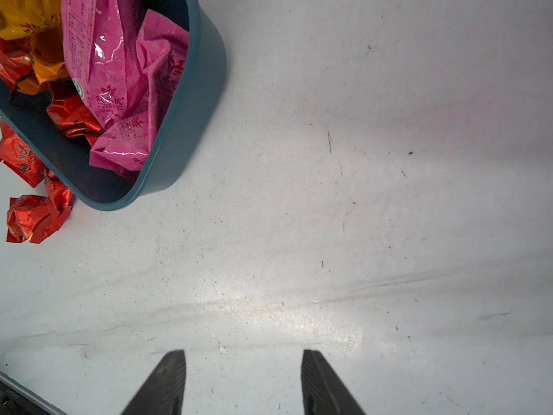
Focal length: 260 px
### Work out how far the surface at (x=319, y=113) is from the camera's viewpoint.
193 mm.

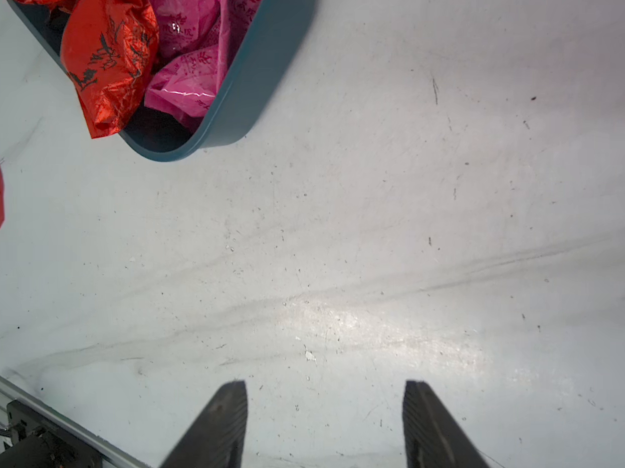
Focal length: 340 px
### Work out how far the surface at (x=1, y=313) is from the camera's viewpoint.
493 mm.

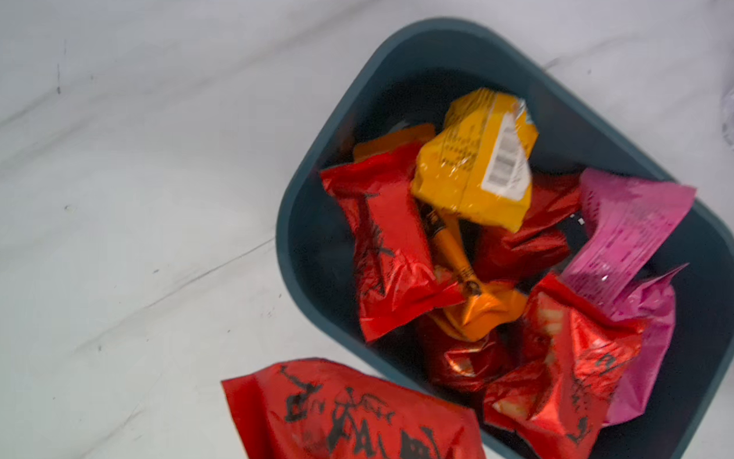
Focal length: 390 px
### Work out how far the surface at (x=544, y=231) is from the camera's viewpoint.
213 mm.

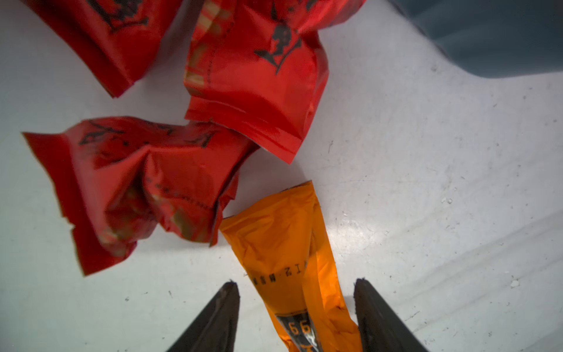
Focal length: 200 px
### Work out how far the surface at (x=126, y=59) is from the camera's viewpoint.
70 mm.

